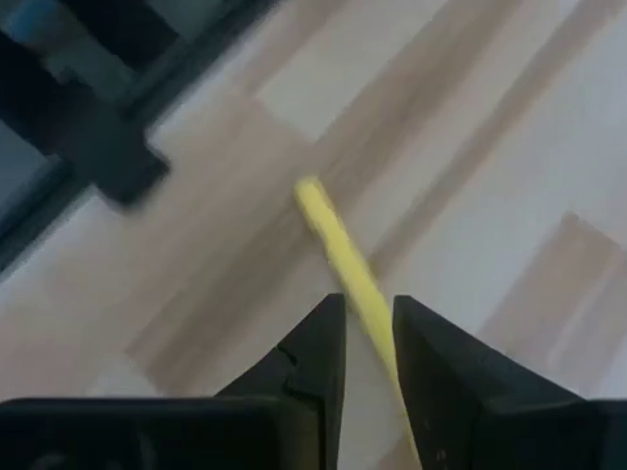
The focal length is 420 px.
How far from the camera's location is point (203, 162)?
16.3 centimetres

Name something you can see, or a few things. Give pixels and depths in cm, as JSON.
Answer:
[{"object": "yellow pencil", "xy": [348, 282], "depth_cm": 14.0}]

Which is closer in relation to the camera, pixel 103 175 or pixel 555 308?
pixel 555 308

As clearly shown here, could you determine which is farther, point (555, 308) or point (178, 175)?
point (178, 175)

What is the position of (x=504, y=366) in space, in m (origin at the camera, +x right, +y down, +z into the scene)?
(0.031, 0.021, 0.067)

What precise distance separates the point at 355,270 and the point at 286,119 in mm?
66

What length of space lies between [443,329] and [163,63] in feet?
0.50

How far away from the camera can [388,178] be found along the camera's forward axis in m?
0.15

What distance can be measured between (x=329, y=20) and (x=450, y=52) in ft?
0.17

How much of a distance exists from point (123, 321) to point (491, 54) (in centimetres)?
17.0

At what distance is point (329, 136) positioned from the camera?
6.34 inches

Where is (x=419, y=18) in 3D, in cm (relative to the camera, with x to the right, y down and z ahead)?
(4.4, -8.8, 17.2)

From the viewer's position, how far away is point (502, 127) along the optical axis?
6.16 inches

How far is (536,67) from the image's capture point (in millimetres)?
162

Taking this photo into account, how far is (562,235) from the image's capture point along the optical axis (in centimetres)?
14.4

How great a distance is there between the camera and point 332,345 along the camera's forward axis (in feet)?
0.25

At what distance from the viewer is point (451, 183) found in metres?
0.15
